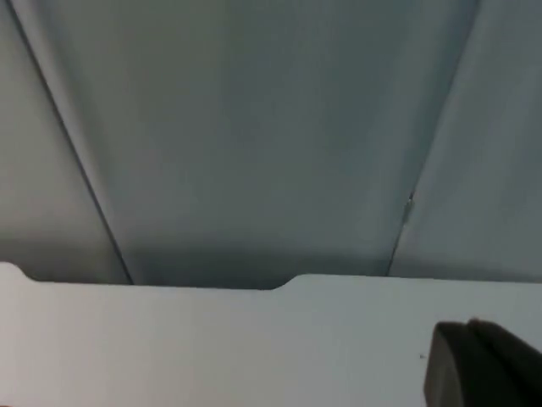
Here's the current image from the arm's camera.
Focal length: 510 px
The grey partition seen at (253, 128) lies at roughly 56.8 centimetres from the camera.
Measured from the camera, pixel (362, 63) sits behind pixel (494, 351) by 39.2 centimetres.
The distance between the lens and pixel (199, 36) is 48.5 centimetres.
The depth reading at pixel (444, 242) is 70.0 centimetres.
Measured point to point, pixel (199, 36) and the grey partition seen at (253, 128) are 11.9 centimetres apart.
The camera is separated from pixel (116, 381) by 66.3 centimetres.
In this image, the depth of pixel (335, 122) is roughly 55.2 centimetres.
